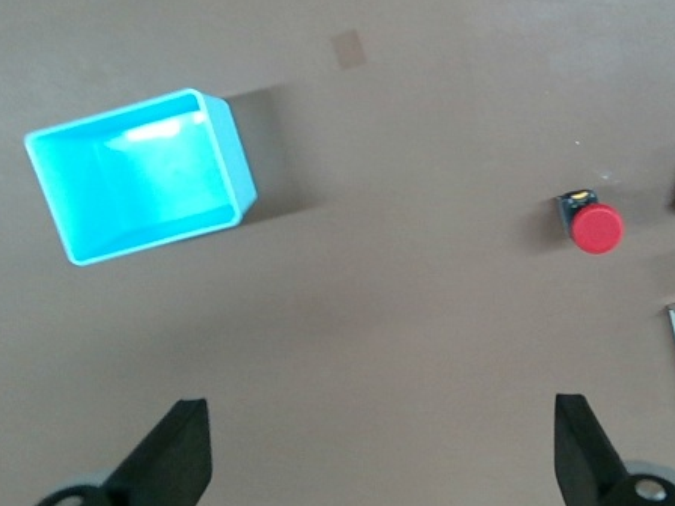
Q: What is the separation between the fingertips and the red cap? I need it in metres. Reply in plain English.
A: Distance from the claw tips to the red cap is estimated at 0.315 m.
